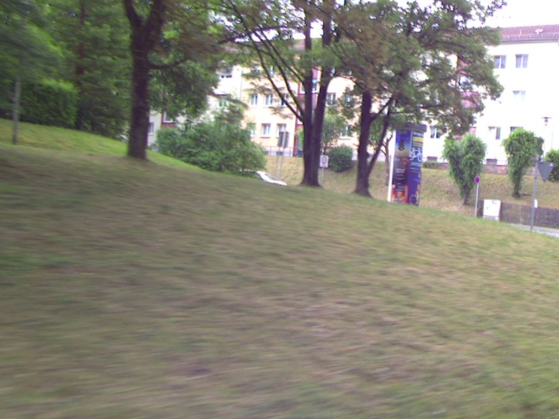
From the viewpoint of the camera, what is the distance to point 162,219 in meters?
8.08

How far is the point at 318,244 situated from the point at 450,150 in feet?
122

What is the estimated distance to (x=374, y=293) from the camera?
225 inches

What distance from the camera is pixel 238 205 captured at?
33.5 feet

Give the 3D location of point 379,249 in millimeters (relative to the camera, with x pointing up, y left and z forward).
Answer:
(-470, -1227, 7996)

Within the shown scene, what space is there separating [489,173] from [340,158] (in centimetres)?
1153

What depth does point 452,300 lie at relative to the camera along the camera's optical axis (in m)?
5.83

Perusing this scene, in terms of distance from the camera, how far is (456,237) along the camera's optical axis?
1068 cm

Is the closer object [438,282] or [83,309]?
[83,309]

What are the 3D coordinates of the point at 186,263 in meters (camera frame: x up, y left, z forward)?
(-0.47, 0.82, 6.10)

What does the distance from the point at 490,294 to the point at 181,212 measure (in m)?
4.14

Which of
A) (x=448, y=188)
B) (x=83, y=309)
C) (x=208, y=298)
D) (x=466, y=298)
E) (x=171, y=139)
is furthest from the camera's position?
(x=448, y=188)

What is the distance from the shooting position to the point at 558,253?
10171mm

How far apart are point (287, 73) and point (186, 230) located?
17.7m

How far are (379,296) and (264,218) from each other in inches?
154

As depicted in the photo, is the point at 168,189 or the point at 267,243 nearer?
the point at 267,243

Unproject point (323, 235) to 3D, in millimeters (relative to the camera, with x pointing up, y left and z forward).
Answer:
(-330, -571, 8387)

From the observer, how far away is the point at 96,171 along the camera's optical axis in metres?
11.9

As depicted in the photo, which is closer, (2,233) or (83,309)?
(83,309)

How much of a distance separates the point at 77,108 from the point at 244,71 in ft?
24.2

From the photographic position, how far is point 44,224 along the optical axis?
6.87 m

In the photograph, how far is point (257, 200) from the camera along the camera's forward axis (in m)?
11.8

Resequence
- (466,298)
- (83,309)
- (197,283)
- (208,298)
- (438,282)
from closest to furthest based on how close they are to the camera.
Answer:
(83,309) < (208,298) < (197,283) < (466,298) < (438,282)
